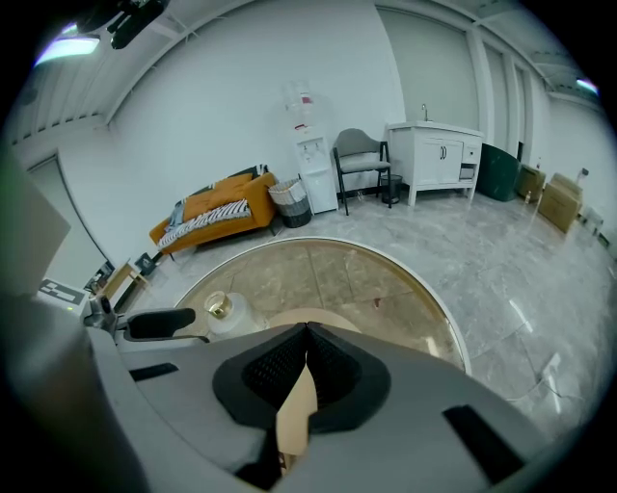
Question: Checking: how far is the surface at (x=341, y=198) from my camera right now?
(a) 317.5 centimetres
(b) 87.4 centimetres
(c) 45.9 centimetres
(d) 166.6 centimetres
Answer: (d)

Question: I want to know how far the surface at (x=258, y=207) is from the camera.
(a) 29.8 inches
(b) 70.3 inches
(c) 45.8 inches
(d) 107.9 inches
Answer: (c)

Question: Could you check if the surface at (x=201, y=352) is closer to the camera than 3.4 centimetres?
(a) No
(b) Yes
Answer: (a)

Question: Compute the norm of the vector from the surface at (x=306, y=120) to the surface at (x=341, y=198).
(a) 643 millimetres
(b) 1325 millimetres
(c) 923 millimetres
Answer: (c)

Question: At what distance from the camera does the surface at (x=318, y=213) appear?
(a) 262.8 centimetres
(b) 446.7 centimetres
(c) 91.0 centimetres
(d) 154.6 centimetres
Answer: (d)

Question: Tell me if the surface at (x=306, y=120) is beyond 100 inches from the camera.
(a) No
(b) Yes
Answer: (a)

